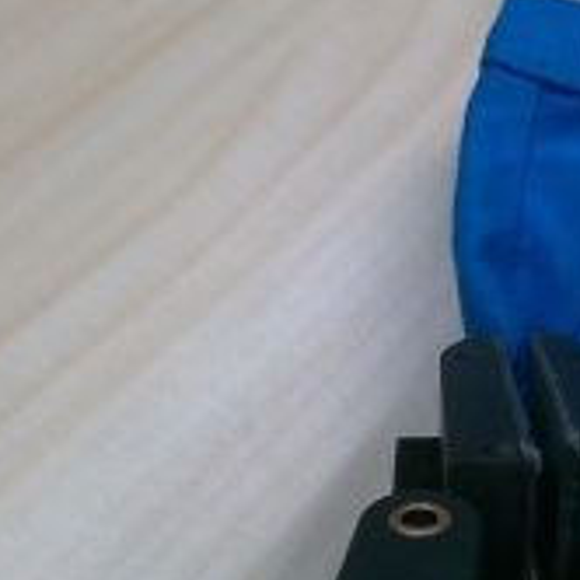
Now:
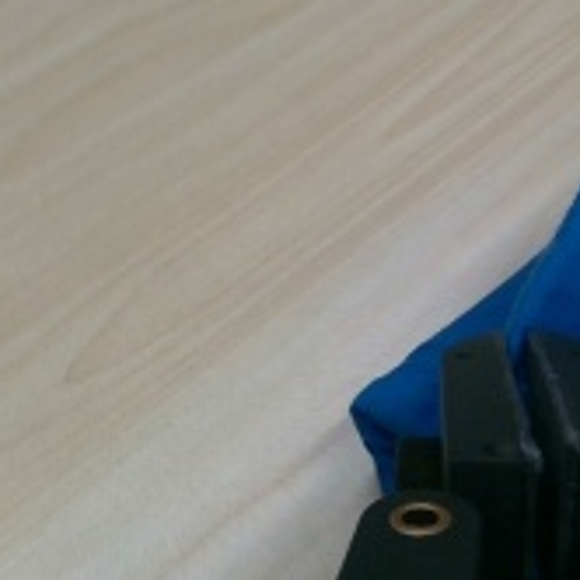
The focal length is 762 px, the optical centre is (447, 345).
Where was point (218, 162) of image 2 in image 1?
out of view
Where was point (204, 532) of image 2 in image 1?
out of view
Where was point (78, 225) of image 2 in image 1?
out of view
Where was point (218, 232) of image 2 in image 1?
out of view
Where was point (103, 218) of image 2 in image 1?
out of view
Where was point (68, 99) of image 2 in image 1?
out of view
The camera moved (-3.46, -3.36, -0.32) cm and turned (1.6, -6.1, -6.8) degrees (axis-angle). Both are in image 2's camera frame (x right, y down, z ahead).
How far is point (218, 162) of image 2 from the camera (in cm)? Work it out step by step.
In image 1: out of view, so can't triangulate
Depth ≈ 19.9 cm
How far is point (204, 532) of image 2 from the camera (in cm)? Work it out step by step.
In image 1: out of view, so can't triangulate
Depth ≈ 14.6 cm
